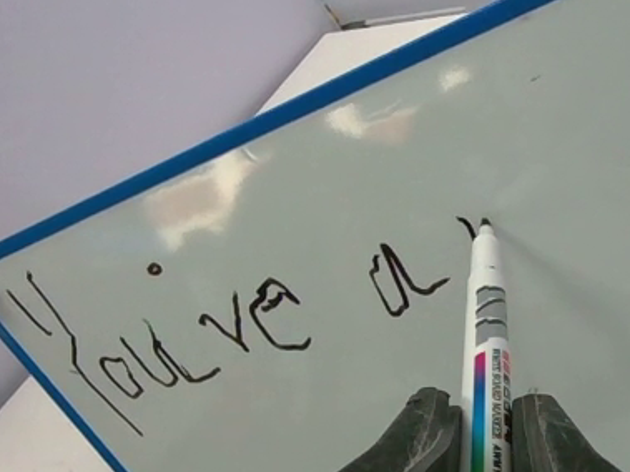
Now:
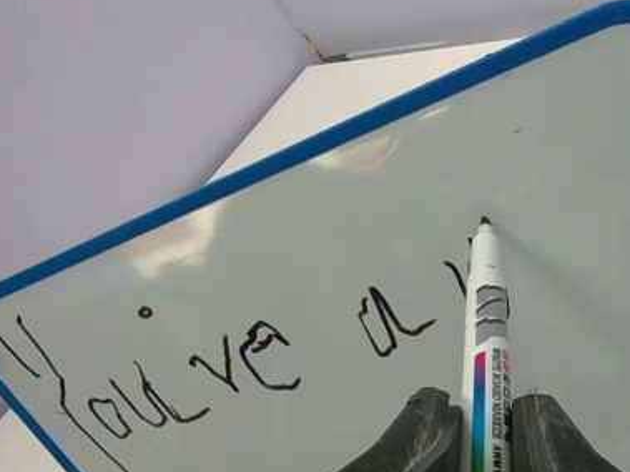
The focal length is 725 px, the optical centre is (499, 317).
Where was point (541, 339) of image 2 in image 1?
[557, 299]
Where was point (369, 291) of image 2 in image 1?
[381, 248]
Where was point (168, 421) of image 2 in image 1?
[179, 380]
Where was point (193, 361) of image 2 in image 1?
[203, 319]
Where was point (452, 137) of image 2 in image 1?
[467, 85]
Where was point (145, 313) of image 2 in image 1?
[154, 270]
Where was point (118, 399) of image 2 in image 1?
[129, 358]
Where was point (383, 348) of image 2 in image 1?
[394, 307]
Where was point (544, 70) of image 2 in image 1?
[563, 12]
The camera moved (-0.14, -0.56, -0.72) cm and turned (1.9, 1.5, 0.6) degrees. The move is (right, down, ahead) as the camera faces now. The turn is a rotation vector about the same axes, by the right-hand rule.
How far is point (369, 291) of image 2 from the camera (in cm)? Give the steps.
In image 1: (381, 248)
Lens distortion: small
Corrected for the turn = (381, 248) rotated by (-1.9, -1.5, -0.6) degrees = (361, 273)
Parallax in y = 273 - 291 = -18 px
Pixels from centre = 273 - 317 = -44 px
Depth = (focal length · move down - pixels from centre · move ahead) / parallax = (725 · (-0.56) - (-44) · (-0.72)) / (-18) = (-406 - 31.68) / (-18) = -437.68 / (-18) = 24.3 cm
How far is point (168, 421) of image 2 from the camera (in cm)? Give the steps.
In image 1: (179, 380)
Lens distortion: small
Corrected for the turn = (179, 380) rotated by (-1.9, -1.5, -0.6) degrees = (156, 409)
Parallax in x = 156 - 168 = -12 px
Pixels from centre = 156 - 499 = -343 px
Depth = (focal length · move right - pixels from centre · move ahead) / parallax = (725 · (-0.14) - (-343) · (-0.72)) / (-12) = (-101.5 - 246.96) / (-12) = -348.46 / (-12) = 29.0 cm
